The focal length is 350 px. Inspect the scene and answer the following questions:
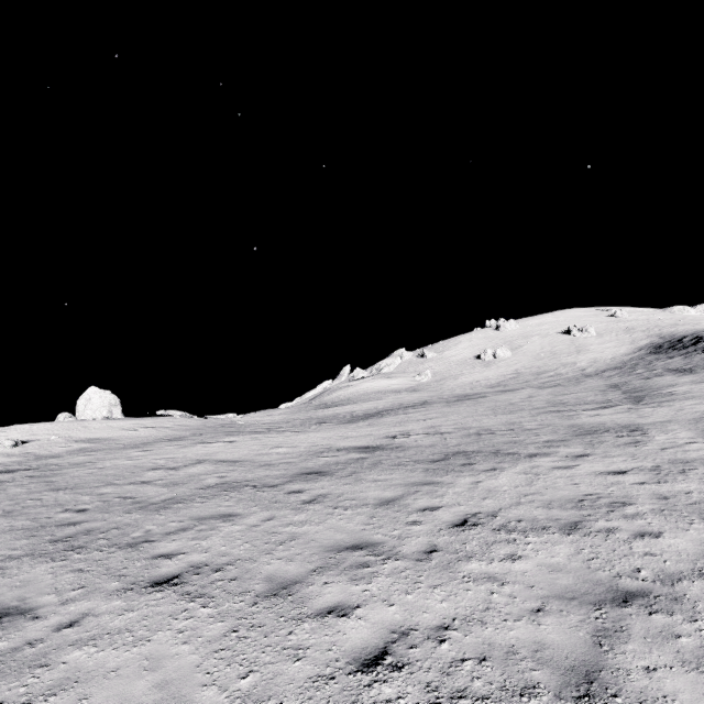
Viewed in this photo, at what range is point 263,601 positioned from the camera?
215 inches

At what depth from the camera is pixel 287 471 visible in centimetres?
1322

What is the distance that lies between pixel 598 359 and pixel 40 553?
8136cm

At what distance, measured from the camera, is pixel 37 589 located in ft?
20.6

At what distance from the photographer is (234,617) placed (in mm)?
5121

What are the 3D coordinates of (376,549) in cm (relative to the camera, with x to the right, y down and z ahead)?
(48, 385, 686)

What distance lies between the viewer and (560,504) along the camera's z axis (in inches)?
326

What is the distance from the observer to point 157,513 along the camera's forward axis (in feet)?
31.9

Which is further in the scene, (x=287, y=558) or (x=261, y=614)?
(x=287, y=558)

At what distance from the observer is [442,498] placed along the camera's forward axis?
9227mm

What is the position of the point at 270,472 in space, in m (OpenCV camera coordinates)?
(-3.08, 4.53, 13.24)

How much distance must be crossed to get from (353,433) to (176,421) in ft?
59.8

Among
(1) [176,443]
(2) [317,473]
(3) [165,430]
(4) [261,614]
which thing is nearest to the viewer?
(4) [261,614]

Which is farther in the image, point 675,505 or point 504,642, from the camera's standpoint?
point 675,505

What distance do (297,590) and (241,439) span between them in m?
17.4

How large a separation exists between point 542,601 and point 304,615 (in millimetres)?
3400

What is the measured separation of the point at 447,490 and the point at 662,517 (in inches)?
180

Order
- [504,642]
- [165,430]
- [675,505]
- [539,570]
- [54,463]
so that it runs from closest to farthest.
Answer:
[504,642], [539,570], [675,505], [54,463], [165,430]

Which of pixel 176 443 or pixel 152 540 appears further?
pixel 176 443

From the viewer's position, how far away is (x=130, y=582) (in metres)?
6.29

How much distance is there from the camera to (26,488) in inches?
525

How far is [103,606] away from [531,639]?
632 centimetres

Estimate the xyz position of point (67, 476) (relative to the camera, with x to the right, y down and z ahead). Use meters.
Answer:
(-12.11, 5.32, 14.99)
